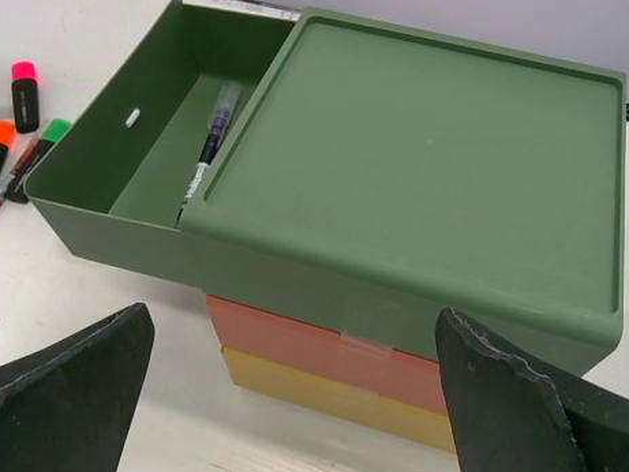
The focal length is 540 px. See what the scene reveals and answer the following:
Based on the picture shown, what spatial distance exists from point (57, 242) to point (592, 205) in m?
0.451

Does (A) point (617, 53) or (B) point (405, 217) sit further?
(A) point (617, 53)

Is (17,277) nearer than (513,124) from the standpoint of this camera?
No

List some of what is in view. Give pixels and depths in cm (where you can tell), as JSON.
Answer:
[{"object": "pen", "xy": [206, 149]}, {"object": "green top drawer", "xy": [138, 163], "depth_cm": 35.6}, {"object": "pink-capped highlighter", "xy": [22, 94], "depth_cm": 60.1}]

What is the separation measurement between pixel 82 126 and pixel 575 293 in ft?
0.875

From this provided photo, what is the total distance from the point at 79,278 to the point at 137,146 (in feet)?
0.616

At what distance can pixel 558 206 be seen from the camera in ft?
0.826

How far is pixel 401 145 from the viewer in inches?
10.90

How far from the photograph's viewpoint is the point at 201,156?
355mm

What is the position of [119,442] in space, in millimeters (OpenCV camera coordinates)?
(-46, 49, 124)

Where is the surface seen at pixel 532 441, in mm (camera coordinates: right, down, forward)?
(35, 33, 84)

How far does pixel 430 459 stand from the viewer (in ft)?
1.296

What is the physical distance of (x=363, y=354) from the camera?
29.7 cm

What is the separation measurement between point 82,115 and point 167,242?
0.309 feet

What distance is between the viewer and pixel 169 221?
333mm

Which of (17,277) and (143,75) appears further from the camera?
(17,277)

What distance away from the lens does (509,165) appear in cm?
26.8

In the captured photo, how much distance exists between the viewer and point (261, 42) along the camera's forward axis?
0.379m
